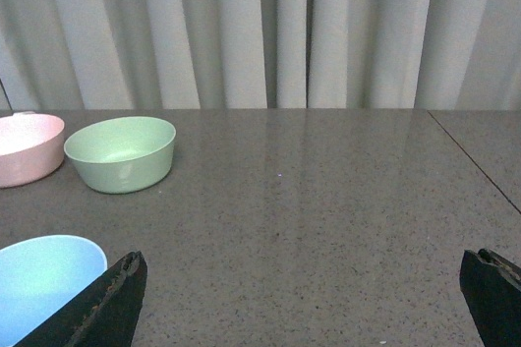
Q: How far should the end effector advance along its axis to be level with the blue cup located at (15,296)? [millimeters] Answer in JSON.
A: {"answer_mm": 84}
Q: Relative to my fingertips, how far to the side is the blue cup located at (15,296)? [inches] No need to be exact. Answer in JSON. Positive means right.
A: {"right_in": -6}
